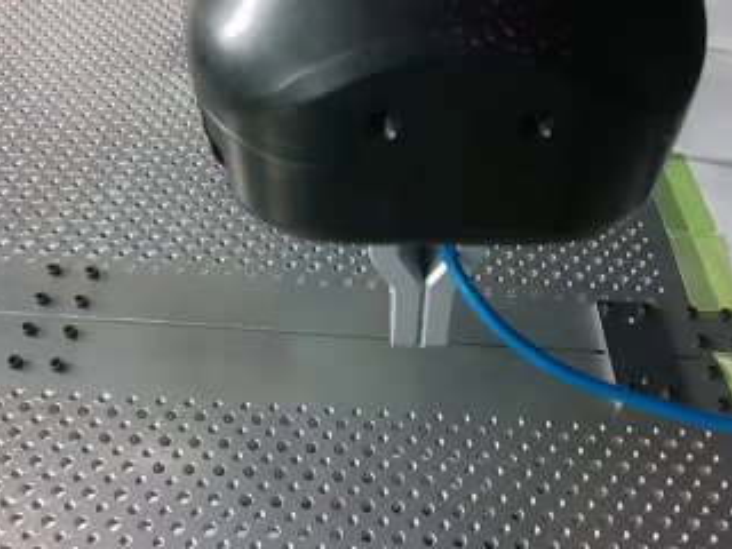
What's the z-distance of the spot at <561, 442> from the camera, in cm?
49.6 cm.
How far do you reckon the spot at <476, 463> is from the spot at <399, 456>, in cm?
5.4 cm.
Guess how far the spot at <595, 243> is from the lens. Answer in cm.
63.8 cm.
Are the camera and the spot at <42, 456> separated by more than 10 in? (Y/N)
Y.
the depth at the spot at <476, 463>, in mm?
480 mm.
